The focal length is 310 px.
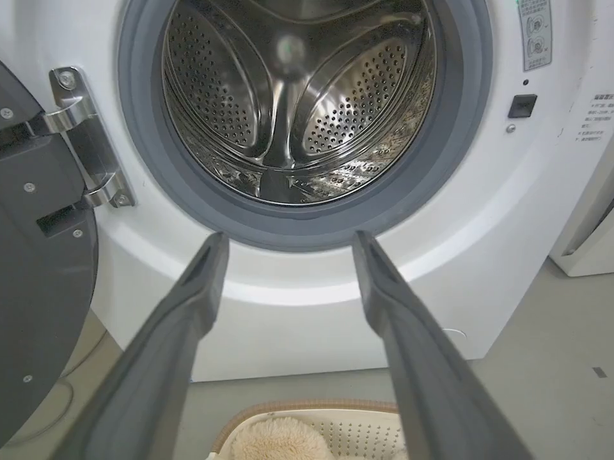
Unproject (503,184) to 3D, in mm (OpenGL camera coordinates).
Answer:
(221, 51, -356)

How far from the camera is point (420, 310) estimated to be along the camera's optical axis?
0.07 meters

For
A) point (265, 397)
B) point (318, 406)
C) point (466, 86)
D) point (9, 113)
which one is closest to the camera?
point (9, 113)

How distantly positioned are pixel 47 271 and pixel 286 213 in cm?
27.4

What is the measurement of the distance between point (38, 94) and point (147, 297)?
0.842 ft

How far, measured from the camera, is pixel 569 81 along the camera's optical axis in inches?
10.92

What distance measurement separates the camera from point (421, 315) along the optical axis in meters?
0.07

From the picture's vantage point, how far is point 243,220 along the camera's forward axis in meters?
0.38

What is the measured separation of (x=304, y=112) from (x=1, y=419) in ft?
2.13

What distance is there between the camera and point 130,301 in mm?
407

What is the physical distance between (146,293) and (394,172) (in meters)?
0.35

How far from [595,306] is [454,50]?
0.71m

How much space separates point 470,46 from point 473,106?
54mm

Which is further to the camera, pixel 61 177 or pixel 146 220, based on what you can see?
pixel 146 220

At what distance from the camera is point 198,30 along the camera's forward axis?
1.804 feet

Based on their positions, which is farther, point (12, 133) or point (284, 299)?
point (284, 299)

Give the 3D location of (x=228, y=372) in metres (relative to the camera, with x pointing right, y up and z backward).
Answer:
(-0.137, -0.248, -0.545)

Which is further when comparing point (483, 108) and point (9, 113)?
point (483, 108)

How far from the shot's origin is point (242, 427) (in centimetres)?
39.7

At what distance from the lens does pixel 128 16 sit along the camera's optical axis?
9.06 inches

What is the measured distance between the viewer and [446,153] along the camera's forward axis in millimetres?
327

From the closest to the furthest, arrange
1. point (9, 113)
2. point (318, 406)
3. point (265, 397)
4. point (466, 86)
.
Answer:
point (9, 113) < point (466, 86) < point (318, 406) < point (265, 397)

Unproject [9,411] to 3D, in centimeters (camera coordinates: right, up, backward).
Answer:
(-28.7, -17.6, -28.4)
